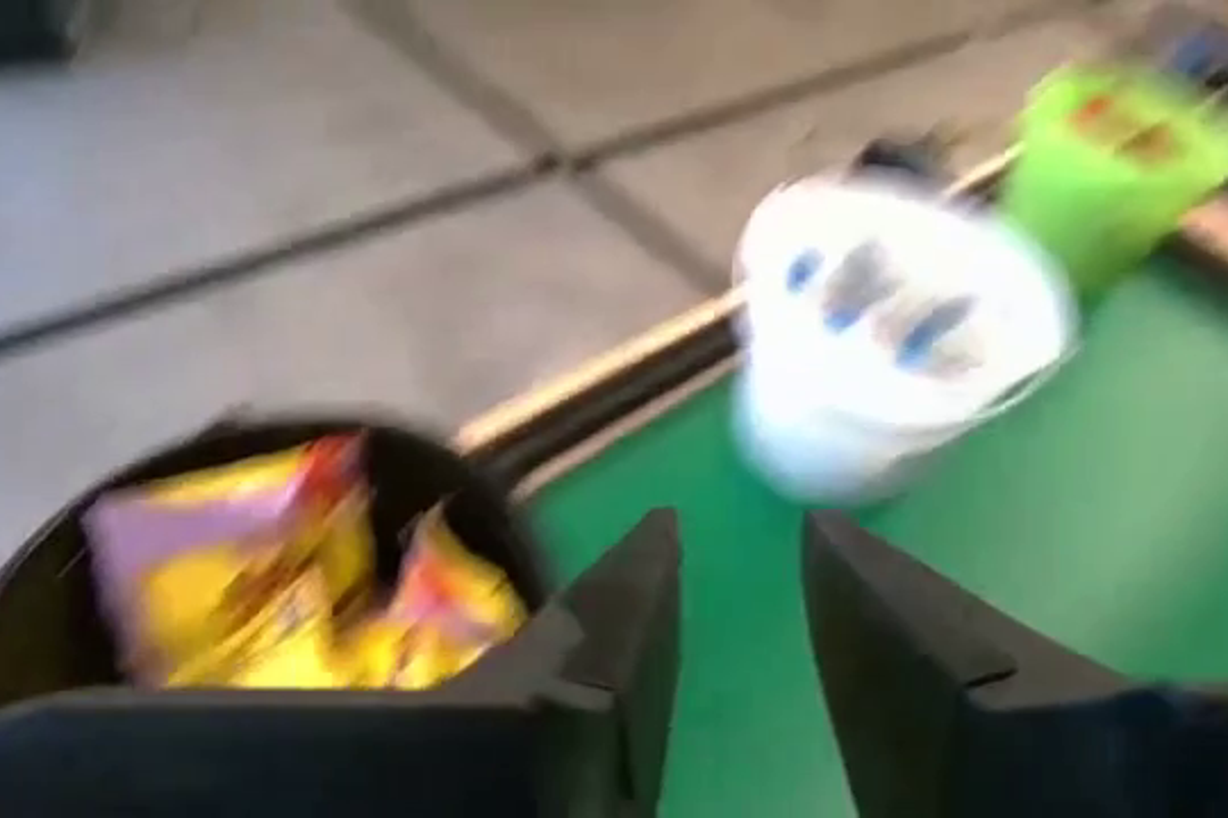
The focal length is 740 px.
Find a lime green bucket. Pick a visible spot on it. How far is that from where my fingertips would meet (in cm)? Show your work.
Where the fingertips would meet: at (751, 543), depth ≈ 11.0 cm
Lime green bucket: at (1104, 182), depth ≈ 48.9 cm
Forward = object depth - fingertip depth = 48.9 - 11.0 = 37.9 cm
Right of the fingertips ≈ 27.2 cm
Down from the fingertips ≈ -17.4 cm
Distance = √(forward² + right² + down²) = √(37.9² + 27.2² + (-17.4)²) = 49.8 cm
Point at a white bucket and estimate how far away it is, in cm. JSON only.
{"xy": [847, 410], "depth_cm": 32.6}
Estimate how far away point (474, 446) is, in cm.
36.4
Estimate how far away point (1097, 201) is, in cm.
50.0
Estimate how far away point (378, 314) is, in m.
1.633
